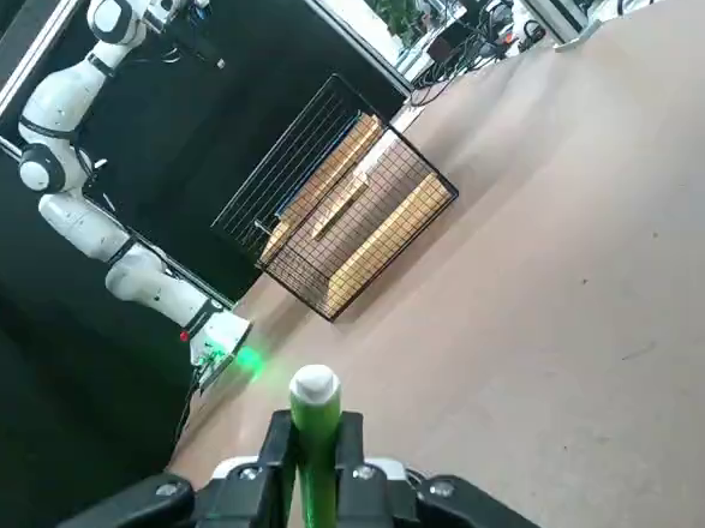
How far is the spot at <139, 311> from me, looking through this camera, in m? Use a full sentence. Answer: In this image, the depth of the spot at <139, 311> is roughly 1.328 metres.
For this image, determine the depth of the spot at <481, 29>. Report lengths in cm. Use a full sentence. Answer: The camera is separated from the spot at <481, 29> by 127.5 centimetres.
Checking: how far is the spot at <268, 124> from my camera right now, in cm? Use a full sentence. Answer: The camera is separated from the spot at <268, 124> by 165.7 centimetres.
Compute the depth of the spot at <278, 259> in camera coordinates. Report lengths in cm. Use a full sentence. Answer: In this image, the depth of the spot at <278, 259> is roughly 85.2 centimetres.
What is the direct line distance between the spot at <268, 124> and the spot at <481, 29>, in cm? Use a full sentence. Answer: A straight line from the spot at <268, 124> to the spot at <481, 29> would be 76.7 centimetres long.
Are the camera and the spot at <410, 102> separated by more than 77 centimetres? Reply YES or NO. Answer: YES
